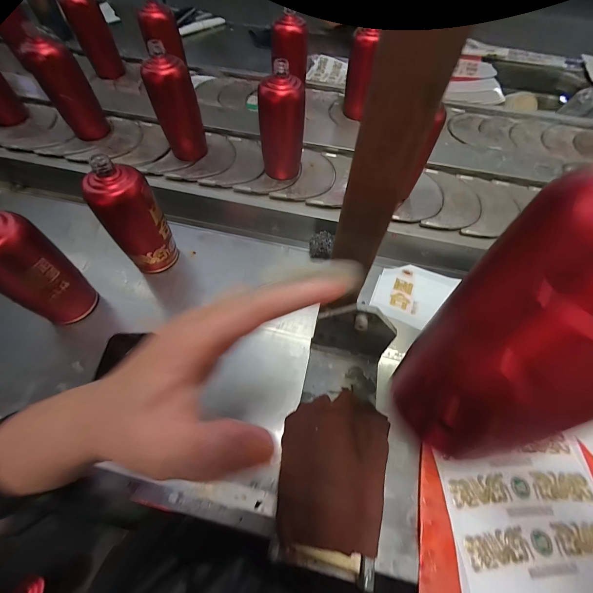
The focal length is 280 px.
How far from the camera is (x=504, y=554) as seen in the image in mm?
297

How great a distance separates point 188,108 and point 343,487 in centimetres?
67.1

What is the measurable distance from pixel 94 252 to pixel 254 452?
1.821 ft

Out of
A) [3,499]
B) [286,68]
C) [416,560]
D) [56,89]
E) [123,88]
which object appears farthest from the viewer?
[123,88]

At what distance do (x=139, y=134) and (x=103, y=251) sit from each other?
32.4cm

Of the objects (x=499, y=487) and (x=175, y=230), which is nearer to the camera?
(x=499, y=487)

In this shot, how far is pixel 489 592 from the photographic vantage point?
280 millimetres

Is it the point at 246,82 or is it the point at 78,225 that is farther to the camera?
the point at 246,82

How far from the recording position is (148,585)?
0.310 metres

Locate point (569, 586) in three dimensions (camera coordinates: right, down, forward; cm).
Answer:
(27.9, 29.7, 28.4)

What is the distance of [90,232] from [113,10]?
115.1 cm

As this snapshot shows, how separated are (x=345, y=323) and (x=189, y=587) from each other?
0.345 metres

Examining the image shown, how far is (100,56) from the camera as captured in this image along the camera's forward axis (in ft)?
2.511

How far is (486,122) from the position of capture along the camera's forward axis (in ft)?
2.344

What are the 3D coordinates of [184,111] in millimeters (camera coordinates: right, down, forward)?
(-215, -356, 534)

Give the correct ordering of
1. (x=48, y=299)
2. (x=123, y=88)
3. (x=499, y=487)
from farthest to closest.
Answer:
(x=123, y=88)
(x=48, y=299)
(x=499, y=487)

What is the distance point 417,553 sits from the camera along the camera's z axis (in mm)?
300

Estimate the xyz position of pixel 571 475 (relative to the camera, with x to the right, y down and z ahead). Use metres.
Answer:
(0.336, 0.218, 0.339)

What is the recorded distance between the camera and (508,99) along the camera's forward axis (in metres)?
0.763

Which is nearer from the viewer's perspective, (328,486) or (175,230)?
(328,486)

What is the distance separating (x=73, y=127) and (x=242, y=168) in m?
0.387

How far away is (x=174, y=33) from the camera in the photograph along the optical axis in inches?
25.70

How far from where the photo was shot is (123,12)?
42.93 inches
